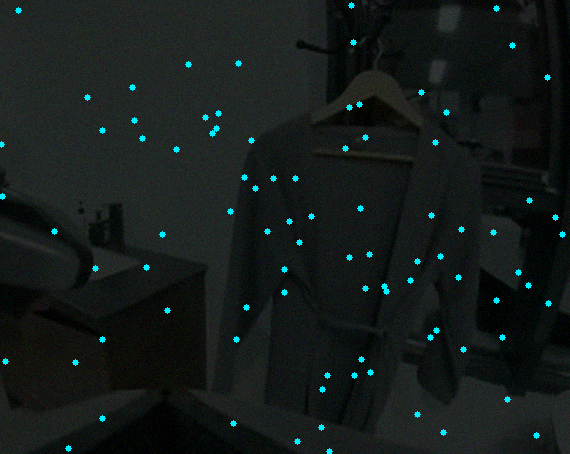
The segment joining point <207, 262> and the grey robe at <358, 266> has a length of 538 millimeters.
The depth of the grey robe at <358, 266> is 659 millimeters.
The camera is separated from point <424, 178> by 620 millimeters.
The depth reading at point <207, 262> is 1038 millimeters.
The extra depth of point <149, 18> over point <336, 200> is 321 millimeters.
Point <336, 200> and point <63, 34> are 1329 millimeters apart.
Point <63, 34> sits 1074 millimeters from the camera.
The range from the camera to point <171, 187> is 1029 millimeters.
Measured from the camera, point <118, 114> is 1044 millimeters away.
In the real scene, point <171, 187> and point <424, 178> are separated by 736 millimeters, point to point.
